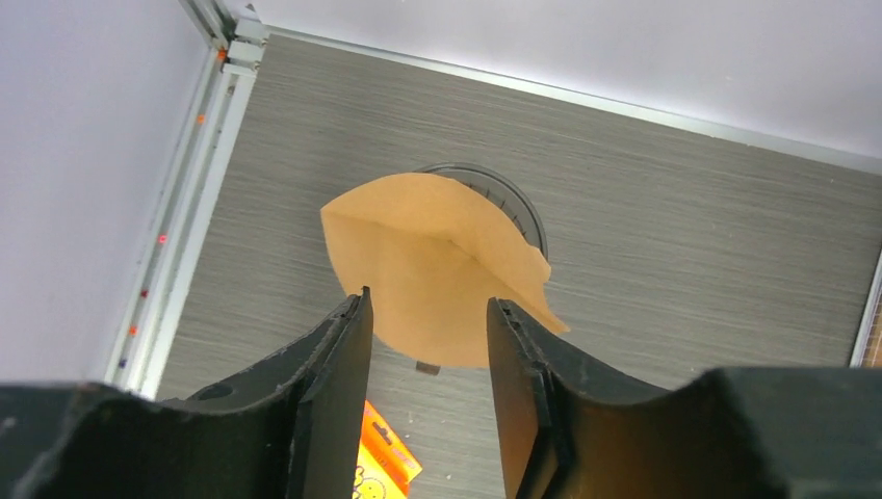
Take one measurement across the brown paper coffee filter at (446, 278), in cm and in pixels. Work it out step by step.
Real size ≈ 10.1 cm
Opposite edges: (400, 173), (485, 366)
Apparent size = √((485 - 400)² + (366 - 173)²) = 211 px
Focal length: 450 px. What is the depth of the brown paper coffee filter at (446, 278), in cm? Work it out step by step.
Depth = focal length × real size / apparent size = 450 × 10.1 / 211 = 21.5 cm
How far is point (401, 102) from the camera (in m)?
0.494
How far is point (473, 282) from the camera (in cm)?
21.4
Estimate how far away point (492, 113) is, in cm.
49.9
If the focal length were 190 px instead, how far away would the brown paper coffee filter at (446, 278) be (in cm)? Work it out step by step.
Depth = focal length × real size / apparent size = 190 × 10.1 / 211 = 9.1 cm
